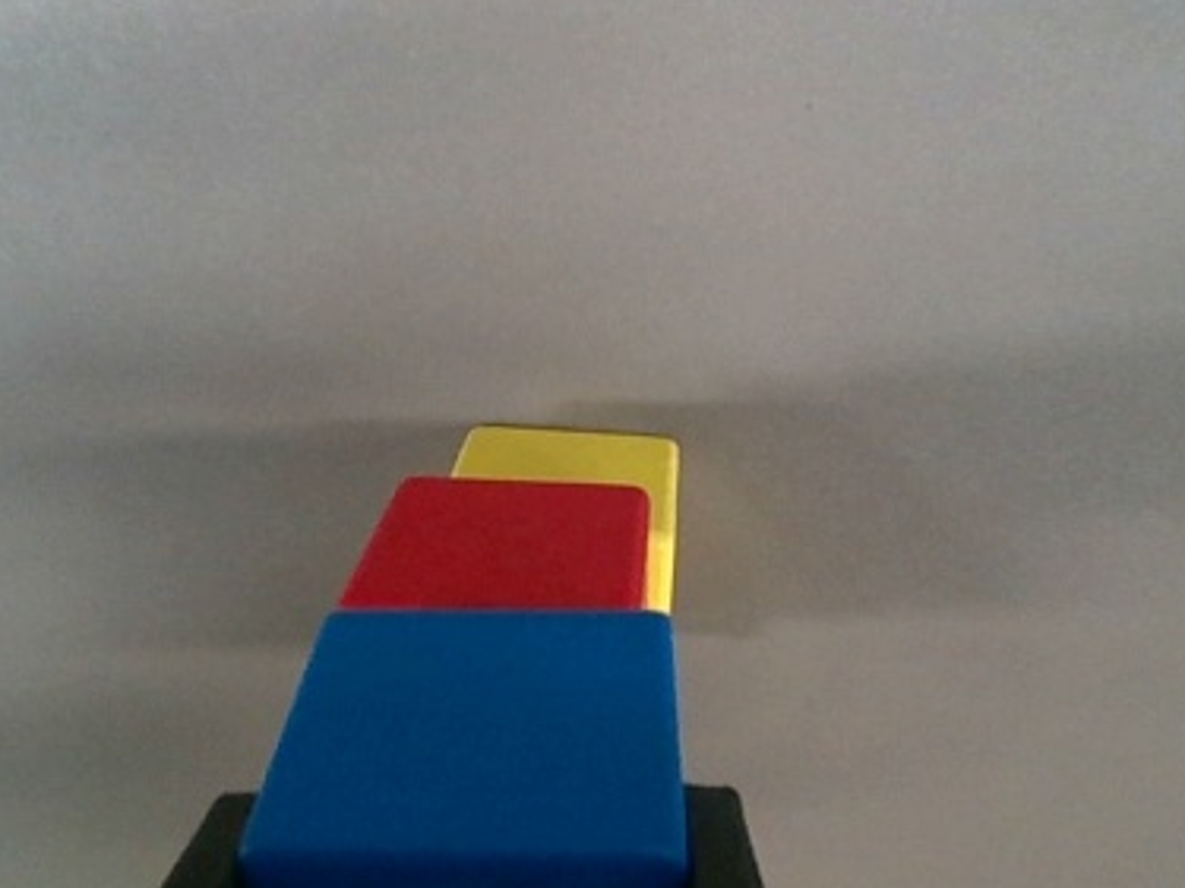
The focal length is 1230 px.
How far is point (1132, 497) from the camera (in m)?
0.281
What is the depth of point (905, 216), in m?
0.262
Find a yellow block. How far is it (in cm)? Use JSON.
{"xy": [494, 450], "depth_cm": 27.7}
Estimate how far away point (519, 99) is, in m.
0.261
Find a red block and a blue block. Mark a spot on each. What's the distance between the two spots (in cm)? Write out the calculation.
Red block: at (459, 545), depth ≈ 21.5 cm
Blue block: at (466, 835), depth ≈ 13.5 cm
Offset in the image plane ≈ 2.4 cm
Depth offset = 21.5 - 13.5 = 8.0 cm
Total distance = sqrt(offset in the image plane^2 + depth offset^2) = sqrt(2.4^2 + 8.0^2) = 8.4 cm
